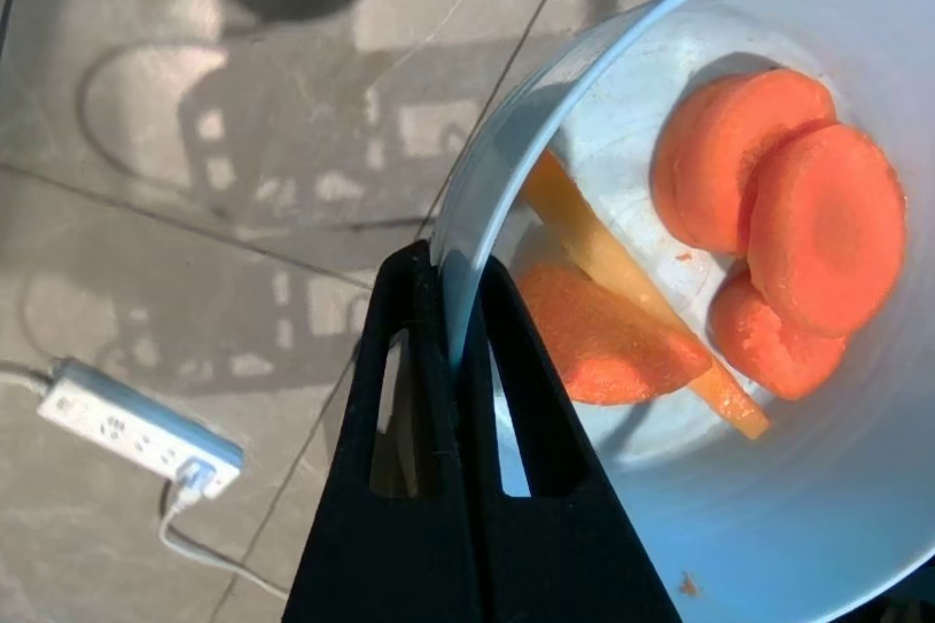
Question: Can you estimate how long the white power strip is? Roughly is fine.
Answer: Around 8in long.

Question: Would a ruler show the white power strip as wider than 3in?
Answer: No.

